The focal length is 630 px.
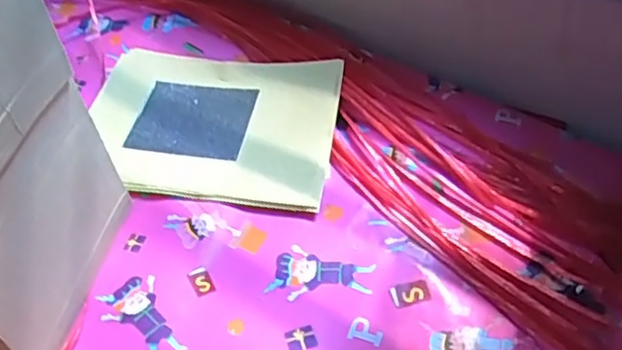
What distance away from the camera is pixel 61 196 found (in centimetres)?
42.5

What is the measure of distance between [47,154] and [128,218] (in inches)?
5.15

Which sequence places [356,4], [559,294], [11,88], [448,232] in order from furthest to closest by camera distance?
[356,4] → [448,232] → [559,294] → [11,88]

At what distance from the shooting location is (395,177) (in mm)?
538

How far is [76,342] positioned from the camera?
46.0cm

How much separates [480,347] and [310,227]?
159mm

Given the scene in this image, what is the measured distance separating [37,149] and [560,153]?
1.372 feet

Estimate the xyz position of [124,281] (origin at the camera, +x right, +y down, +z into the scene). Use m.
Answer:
(-0.144, 0.082, 0.488)

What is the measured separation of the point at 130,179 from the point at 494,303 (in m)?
0.315

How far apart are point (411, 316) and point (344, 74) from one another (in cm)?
24.5

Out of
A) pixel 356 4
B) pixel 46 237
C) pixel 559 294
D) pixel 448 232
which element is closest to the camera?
pixel 46 237

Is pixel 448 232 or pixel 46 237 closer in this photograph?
pixel 46 237

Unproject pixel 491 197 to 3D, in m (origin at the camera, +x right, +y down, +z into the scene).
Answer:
(0.147, 0.019, 0.517)

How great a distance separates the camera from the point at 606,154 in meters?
0.550

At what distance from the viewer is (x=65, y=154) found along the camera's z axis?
1.389 ft

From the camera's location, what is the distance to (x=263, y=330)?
460 mm

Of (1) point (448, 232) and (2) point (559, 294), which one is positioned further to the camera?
(1) point (448, 232)

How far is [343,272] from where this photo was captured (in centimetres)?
48.6

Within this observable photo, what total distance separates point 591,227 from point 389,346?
189mm

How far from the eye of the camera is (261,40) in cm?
64.8

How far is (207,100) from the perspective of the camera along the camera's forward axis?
60.7 centimetres

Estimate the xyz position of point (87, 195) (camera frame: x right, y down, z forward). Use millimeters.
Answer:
(-161, 14, 455)

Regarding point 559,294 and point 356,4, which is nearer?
point 559,294
